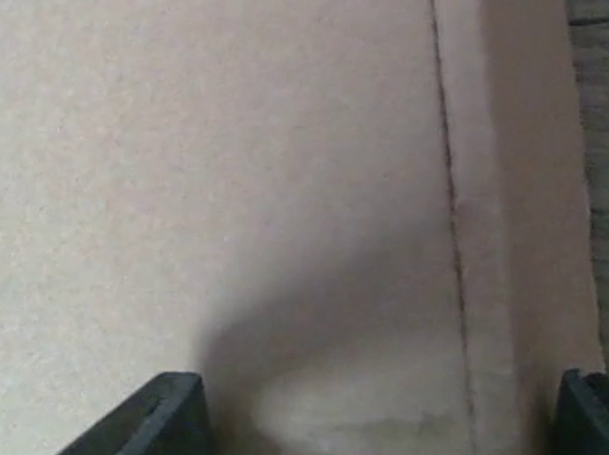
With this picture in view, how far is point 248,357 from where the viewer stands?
9.4 cm

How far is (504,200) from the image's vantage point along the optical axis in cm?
7.8

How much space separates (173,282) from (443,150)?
0.136ft

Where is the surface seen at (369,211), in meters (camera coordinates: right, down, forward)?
(0.008, -0.002, 0.085)

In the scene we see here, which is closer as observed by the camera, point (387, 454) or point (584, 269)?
point (387, 454)

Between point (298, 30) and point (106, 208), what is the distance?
3.8 cm

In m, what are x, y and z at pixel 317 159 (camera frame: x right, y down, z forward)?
(0.002, -0.008, 0.087)

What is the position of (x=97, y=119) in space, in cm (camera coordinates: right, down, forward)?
(-2.9, -1.6, 10.5)

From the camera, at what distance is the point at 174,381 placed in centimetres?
9.5

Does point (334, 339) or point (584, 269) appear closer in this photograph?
point (334, 339)

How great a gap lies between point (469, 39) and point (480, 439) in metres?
0.044

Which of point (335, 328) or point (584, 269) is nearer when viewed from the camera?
point (335, 328)

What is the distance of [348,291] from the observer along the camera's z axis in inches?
3.41

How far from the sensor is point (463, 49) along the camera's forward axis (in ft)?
0.255

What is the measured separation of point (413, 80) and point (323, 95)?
0.012 m

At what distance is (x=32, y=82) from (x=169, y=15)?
27 mm

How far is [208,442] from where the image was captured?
97 mm

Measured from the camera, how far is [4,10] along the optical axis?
113mm

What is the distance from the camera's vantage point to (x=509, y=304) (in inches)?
3.04

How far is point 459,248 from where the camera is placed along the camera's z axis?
3.12 inches
